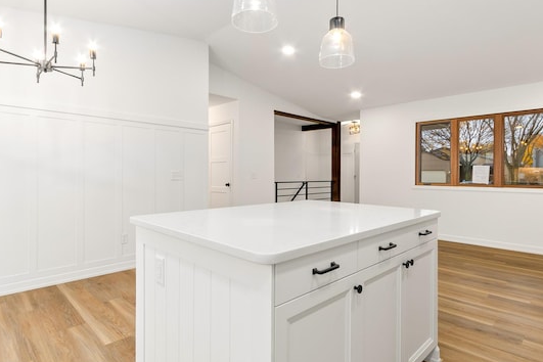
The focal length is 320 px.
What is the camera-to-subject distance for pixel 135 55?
3796mm

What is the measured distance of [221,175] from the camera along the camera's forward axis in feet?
19.0

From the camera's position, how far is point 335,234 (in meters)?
1.20

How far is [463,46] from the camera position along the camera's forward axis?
12.5 feet

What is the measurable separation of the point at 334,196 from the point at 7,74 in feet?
20.7

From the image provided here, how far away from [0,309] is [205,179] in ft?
8.20

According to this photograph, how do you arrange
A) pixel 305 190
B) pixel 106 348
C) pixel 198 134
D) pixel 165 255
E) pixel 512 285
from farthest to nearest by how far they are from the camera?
pixel 305 190, pixel 198 134, pixel 512 285, pixel 106 348, pixel 165 255

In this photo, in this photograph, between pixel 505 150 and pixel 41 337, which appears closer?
pixel 41 337

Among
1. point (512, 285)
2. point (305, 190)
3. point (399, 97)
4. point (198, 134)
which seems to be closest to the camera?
point (512, 285)

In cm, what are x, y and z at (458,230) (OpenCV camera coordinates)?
(306, 81, 520)

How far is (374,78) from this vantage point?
4.92 meters

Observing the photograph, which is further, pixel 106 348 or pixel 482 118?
pixel 482 118

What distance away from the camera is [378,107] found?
20.2 feet

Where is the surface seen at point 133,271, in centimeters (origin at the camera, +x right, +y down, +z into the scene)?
(-161, 106, 367)

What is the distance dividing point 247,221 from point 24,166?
2815mm

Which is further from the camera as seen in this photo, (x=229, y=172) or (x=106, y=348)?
(x=229, y=172)

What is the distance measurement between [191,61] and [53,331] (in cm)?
341

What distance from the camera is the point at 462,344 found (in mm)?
2119

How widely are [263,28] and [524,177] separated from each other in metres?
4.76

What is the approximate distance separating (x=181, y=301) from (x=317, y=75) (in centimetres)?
452

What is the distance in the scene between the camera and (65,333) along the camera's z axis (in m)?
2.21

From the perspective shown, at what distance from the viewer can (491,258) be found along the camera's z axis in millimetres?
4247

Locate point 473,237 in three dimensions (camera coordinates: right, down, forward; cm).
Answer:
(321, 90, 504)
